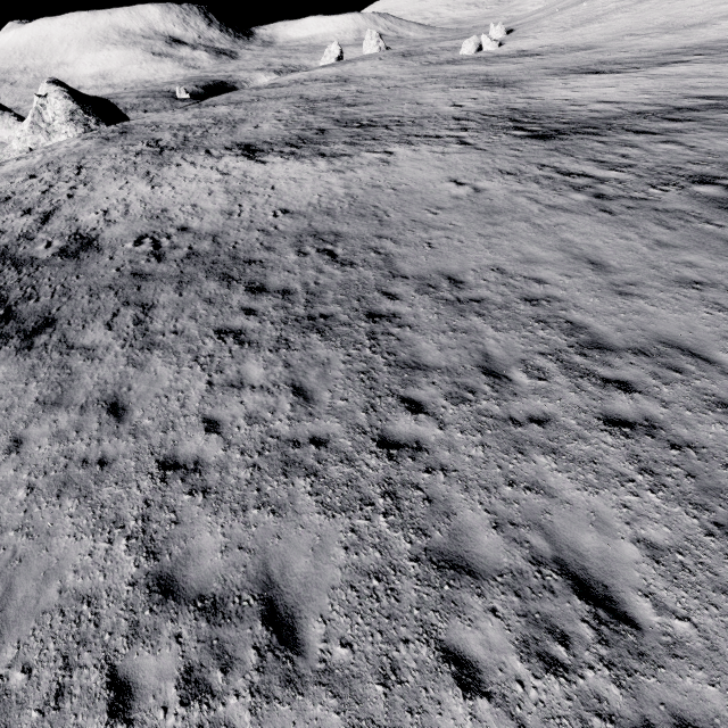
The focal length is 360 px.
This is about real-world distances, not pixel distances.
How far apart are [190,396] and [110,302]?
6.18 m

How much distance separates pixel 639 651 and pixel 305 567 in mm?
4204

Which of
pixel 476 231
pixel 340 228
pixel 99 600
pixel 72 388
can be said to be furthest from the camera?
pixel 340 228

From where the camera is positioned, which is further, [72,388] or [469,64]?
[469,64]

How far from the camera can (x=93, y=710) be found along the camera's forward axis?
431 centimetres

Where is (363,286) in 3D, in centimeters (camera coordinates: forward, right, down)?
(1091, -2, -234)

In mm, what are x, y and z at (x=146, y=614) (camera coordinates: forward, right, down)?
(5000, -2992, 3445)

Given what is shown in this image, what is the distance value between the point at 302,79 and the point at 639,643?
77.1m

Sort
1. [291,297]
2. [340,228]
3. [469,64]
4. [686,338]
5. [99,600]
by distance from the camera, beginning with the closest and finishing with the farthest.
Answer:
[99,600], [686,338], [291,297], [340,228], [469,64]

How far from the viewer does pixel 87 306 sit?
1160 cm

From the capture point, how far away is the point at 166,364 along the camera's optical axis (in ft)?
29.6

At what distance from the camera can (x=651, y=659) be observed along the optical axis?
4176mm

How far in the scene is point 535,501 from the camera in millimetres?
5648

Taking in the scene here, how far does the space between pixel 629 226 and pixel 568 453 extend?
10.0 m

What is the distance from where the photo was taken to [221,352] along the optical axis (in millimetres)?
9195

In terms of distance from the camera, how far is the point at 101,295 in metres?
12.1

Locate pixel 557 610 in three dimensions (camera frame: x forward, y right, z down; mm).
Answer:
(4598, 2450, 3111)

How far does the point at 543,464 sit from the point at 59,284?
1607 cm

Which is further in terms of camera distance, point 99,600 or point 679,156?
point 679,156

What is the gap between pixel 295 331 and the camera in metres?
9.54

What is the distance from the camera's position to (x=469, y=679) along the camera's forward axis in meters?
4.20

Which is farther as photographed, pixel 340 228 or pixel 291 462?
pixel 340 228

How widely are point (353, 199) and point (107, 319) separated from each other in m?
11.1
